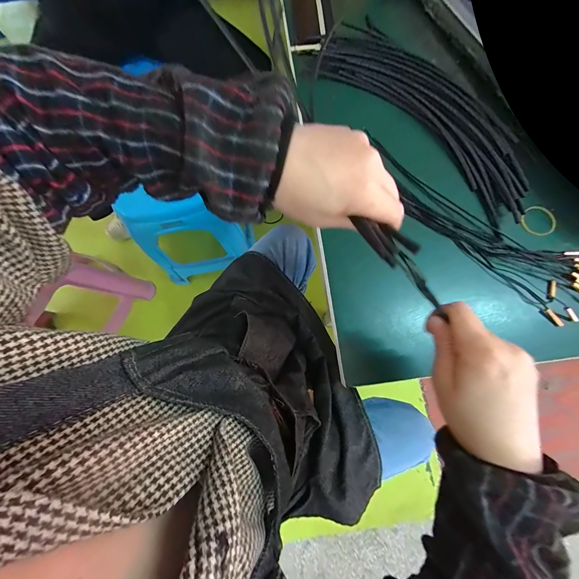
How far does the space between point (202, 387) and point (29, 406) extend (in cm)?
12.1

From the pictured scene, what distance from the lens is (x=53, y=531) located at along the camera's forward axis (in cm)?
10.5

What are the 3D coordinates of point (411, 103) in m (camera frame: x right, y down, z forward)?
(0.182, -0.279, 0.389)

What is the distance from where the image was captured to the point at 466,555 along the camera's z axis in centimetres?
18.0

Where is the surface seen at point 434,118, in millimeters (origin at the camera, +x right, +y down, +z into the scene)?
(212, -250, 380)

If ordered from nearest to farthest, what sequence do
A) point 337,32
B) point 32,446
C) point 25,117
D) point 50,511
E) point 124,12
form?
point 50,511
point 32,446
point 25,117
point 337,32
point 124,12

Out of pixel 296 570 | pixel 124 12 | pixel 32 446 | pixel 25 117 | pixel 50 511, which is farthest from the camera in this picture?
pixel 296 570

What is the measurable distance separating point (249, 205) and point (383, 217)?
97 millimetres

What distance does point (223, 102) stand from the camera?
16.2 cm

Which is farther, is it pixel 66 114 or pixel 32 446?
pixel 66 114

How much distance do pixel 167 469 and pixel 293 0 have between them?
69.0 centimetres

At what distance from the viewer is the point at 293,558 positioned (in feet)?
2.992

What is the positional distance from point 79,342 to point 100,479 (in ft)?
0.293

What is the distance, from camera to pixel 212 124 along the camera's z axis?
0.162 metres

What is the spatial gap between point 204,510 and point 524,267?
0.424 meters

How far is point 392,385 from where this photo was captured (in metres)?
0.663

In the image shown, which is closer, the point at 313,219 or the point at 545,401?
the point at 313,219

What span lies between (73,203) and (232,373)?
0.701ft

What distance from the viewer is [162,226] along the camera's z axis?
748mm

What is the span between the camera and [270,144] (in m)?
0.160

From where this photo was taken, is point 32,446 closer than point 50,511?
No

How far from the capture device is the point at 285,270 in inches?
23.04

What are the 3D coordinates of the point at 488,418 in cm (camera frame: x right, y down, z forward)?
(13.1, 8.5, 17.1)
